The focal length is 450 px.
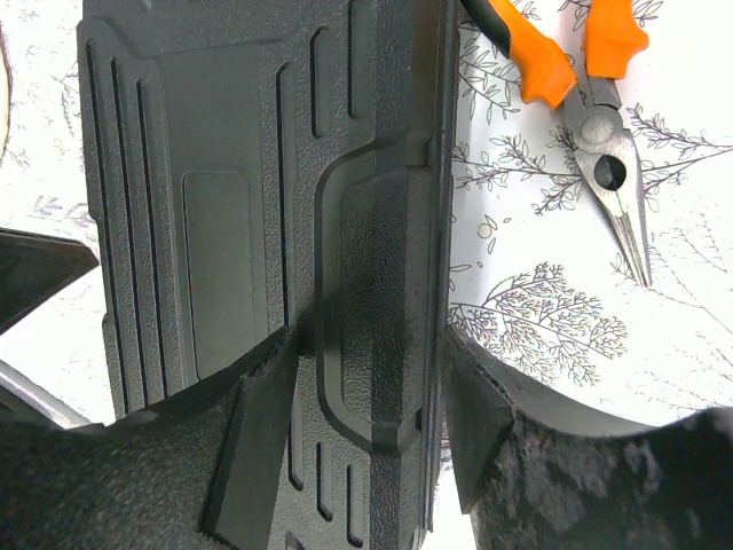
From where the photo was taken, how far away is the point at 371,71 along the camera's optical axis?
0.398 ft

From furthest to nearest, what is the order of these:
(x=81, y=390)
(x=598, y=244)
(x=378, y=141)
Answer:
(x=81, y=390), (x=598, y=244), (x=378, y=141)

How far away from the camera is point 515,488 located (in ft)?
0.22

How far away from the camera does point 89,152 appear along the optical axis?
0.577 ft

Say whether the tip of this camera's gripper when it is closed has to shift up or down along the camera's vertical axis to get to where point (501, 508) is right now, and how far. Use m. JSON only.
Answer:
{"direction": "down", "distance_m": 0.021}

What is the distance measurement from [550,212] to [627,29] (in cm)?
6.3

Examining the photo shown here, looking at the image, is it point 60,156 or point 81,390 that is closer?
point 60,156

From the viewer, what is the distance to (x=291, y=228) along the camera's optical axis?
140 millimetres

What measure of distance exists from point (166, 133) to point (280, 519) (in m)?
0.14

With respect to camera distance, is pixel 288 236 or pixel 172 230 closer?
pixel 288 236

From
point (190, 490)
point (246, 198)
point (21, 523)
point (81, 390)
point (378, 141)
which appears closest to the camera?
point (21, 523)

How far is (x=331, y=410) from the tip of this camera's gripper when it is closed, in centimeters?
2.7

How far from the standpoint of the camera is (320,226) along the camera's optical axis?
0.14m

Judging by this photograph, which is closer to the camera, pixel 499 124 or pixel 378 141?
pixel 378 141

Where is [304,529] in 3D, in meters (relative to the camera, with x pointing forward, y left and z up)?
(0.159, 0.024, -0.089)

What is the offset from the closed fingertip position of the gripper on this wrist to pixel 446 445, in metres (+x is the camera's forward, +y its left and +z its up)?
(0.057, -0.035, -0.057)

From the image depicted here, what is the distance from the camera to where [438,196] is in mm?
138

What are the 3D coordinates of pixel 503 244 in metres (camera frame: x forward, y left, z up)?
(0.180, -0.053, 0.014)

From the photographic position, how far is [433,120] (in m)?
0.13

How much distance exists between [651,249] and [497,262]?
5.4 cm

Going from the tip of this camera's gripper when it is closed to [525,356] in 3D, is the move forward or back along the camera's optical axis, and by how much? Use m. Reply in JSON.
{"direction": "forward", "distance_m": 0.036}

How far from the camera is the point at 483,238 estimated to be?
183 millimetres

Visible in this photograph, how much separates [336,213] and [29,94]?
0.28m

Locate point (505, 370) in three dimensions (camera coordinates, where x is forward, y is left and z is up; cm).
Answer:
(10.0, -3.0, -2.0)

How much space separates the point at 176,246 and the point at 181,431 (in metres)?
0.11

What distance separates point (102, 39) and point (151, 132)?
0.04 meters

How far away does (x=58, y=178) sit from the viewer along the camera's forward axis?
0.29 metres
